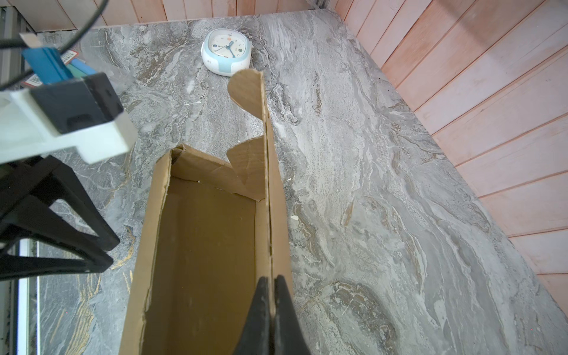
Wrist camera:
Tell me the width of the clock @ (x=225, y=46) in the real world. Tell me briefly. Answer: 9.6 centimetres or so.
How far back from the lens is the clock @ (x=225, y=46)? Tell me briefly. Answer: 39.7 centimetres.
